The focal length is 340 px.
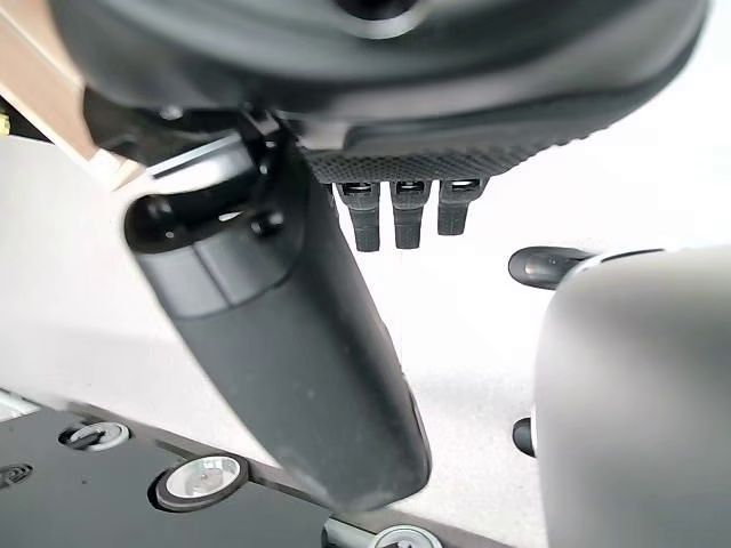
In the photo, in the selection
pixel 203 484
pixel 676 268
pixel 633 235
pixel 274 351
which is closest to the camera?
pixel 274 351

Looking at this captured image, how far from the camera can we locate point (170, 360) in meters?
0.85

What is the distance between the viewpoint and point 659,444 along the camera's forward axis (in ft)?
0.22

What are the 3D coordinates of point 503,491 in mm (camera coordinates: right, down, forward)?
(222, 329, 538)

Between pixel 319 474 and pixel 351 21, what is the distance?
83 millimetres

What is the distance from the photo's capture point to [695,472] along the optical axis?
8.4 centimetres

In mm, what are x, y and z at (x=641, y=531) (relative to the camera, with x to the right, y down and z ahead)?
(71, 63, 84)

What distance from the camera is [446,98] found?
2.01 inches

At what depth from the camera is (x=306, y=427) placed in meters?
0.07

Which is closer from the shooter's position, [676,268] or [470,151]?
[470,151]

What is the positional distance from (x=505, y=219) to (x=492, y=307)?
13.9 centimetres

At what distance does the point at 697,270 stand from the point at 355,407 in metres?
0.10

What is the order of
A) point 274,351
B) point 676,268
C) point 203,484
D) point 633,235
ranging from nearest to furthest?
point 274,351 → point 676,268 → point 633,235 → point 203,484

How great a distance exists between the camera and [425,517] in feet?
1.95

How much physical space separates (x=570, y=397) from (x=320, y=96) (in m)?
0.09

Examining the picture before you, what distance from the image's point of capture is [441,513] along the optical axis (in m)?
0.58

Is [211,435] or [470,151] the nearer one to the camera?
[470,151]

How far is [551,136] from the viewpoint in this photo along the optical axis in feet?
0.20

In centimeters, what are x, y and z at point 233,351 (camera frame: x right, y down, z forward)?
(-2.3, 1.2, 6.0)

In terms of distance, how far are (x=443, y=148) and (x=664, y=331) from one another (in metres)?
0.07

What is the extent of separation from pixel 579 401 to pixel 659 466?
0.02m

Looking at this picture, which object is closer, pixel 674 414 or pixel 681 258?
pixel 674 414

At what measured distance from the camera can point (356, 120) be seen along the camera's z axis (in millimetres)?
54
